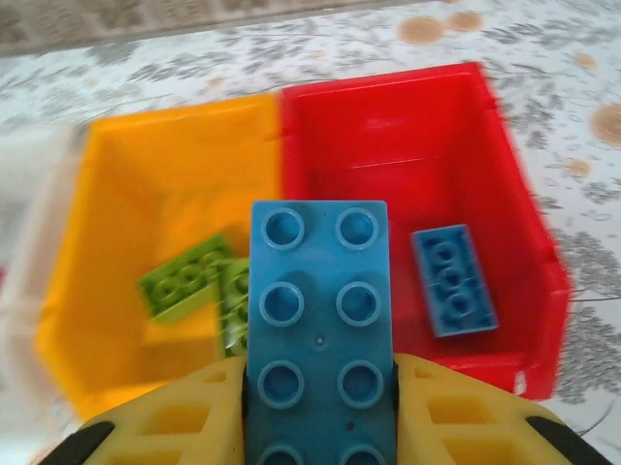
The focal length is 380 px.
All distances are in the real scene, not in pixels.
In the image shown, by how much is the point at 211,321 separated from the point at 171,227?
0.08 metres

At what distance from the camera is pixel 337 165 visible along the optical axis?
278mm

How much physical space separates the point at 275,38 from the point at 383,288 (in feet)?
1.15

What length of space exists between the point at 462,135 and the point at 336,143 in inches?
3.17

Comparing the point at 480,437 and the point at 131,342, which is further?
the point at 131,342

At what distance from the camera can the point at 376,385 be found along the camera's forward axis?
8.0 centimetres

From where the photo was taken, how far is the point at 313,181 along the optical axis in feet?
0.91

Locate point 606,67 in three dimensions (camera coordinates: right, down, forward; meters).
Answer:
(0.235, -0.132, 0.300)

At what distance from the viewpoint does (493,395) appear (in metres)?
0.07

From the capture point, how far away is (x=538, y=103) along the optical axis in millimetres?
294

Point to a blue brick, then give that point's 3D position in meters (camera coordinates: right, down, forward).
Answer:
(320, 320), at (0.002, 0.019, 0.083)

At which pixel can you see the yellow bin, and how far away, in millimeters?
(147, 193), 269 millimeters

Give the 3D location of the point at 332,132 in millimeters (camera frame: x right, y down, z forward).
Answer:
(12, -65, 247)

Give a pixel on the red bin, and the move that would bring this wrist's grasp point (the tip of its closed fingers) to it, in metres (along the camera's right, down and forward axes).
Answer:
[388, 127], offset (0.048, -0.104, 0.153)

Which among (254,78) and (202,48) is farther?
(202,48)

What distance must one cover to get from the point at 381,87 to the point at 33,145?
224 mm

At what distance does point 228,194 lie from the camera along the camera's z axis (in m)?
0.29

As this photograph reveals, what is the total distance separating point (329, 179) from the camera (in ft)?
0.92

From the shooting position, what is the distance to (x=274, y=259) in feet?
0.28

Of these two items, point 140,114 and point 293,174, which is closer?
point 293,174
